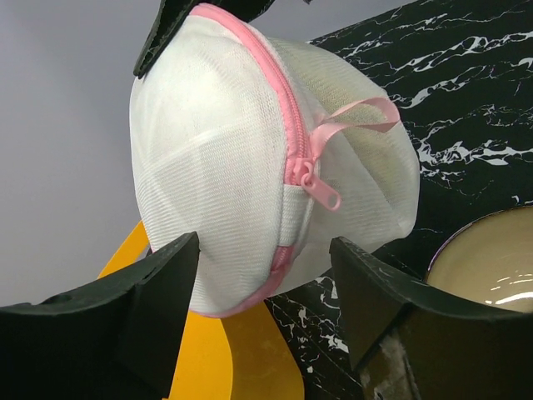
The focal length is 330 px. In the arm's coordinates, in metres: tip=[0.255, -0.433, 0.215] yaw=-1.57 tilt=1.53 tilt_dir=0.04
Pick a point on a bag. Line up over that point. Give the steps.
Bag: at (271, 150)
Going straight down, the gripper lands at: (263, 245)
Offset right in the image ~ 0.028 m
Offset up in the image ~ 0.020 m
Image right, in the arm's axes = (cos(yaw), sin(yaw)) = (cos(-1.57), sin(-1.57)) = (0.001, -1.000)
Image up, in the arm's axes = (-sin(yaw), cos(yaw)) = (1.000, 0.001)
Move = offset right * image right + offset up * image up = 0.028 * (0.001, -1.000) + 0.020 * (1.000, 0.001) = (0.020, -0.028) m
New position = tip + move = (0.255, -0.433) + (0.020, -0.028) = (0.275, -0.461) m
Distance to move = sqrt(0.020**2 + (-0.028)**2) = 0.034 m
Lined up to begin with (within 0.02 m)? 0.034 >= 0.02, so no
